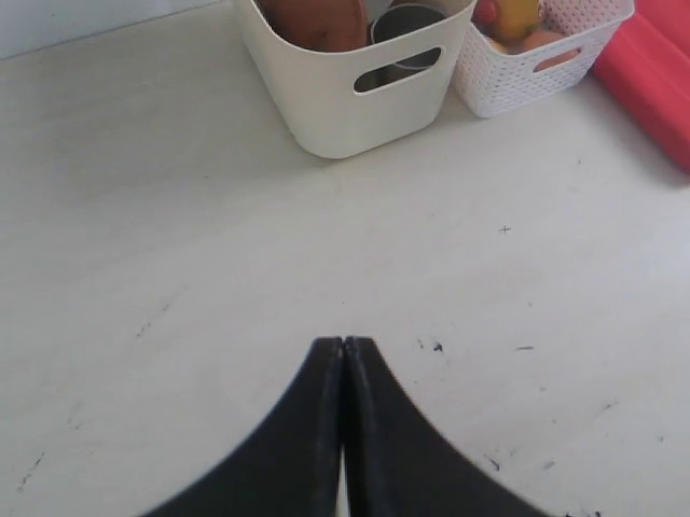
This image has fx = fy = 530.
The estimated depth of the point at <521, 264> from the camera is 452 mm.
Of the point at <240, 161> and the point at <260, 416>, the more remote from the camera is the point at <240, 161>.
From the camera's viewpoint, the closer of the point at <153, 383> and the point at <399, 200> is the point at <153, 383>.
